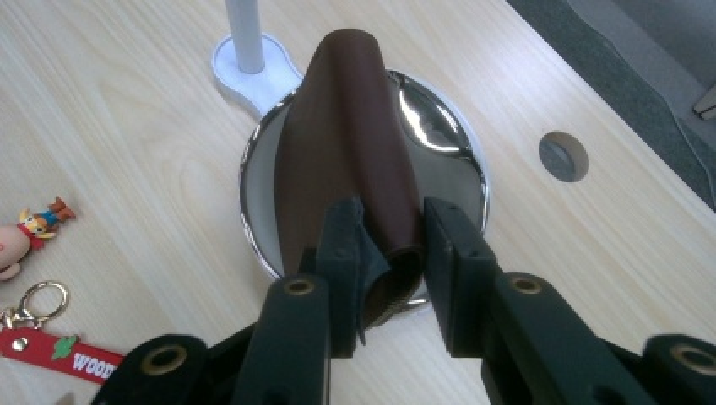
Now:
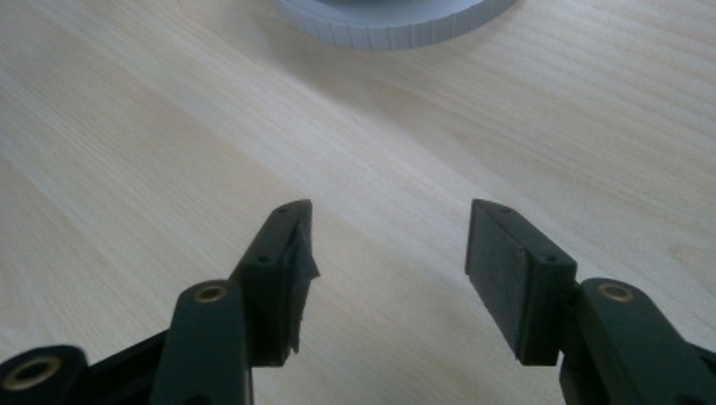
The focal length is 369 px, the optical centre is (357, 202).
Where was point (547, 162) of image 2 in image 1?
out of view
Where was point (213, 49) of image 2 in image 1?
[202, 255]
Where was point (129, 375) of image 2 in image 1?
on the gripper
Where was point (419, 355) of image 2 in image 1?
out of view
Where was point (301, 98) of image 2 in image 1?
hidden
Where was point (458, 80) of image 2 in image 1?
[378, 357]
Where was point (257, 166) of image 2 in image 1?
hidden
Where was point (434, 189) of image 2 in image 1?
out of view
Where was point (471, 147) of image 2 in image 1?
out of view
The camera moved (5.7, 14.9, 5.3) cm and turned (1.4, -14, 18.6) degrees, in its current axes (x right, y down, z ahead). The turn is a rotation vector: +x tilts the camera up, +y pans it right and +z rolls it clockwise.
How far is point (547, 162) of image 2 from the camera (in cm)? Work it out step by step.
Same point in image 1: out of view, so can't triangulate
Depth by eye: about 15.6 cm
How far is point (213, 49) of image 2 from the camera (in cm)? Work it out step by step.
Same point in image 1: (202, 255)
Lens distortion: small
Without the rotation = (202, 255) rotated by (-1.4, 14, -18.6) degrees = (322, 291)
Shift in y = 291 - 49 = 242 px
Pixels from centre = 291 - 202 = 89 px
Depth = (focal length * move down - pixels from centre * move ahead) / shift = (369 * 14.9 - 89 * 5.3) / 242 = (5498.1 - 471.7) / 242 = 5026.4 / 242 = 20.8 cm
